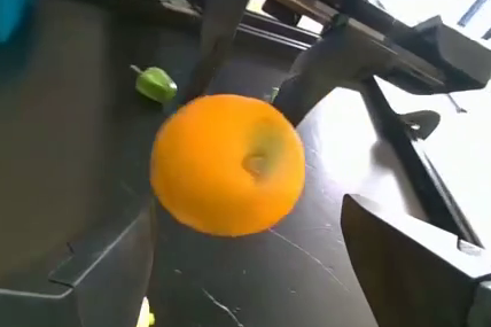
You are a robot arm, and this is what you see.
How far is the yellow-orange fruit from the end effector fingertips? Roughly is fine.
Looks like 0.04 meters.
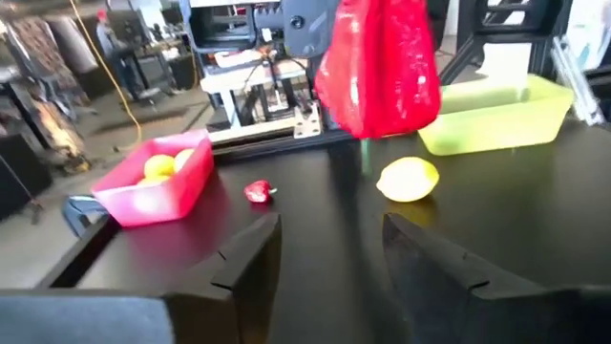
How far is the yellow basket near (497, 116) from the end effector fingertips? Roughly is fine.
Looks like 0.39 meters.
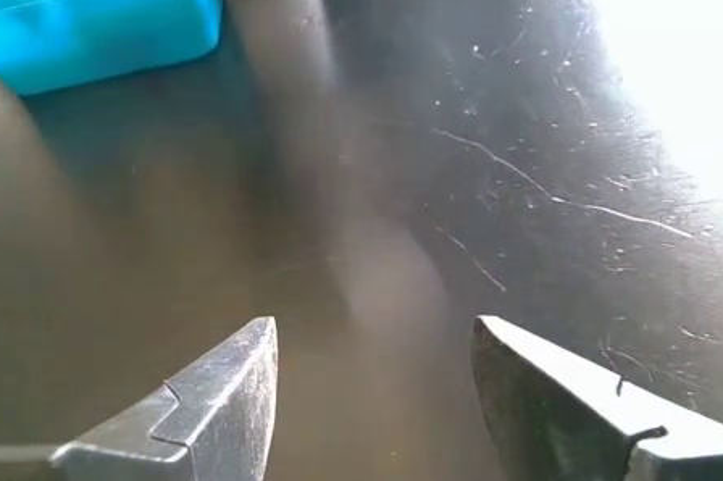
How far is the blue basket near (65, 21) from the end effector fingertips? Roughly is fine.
Looks like 0.36 meters.
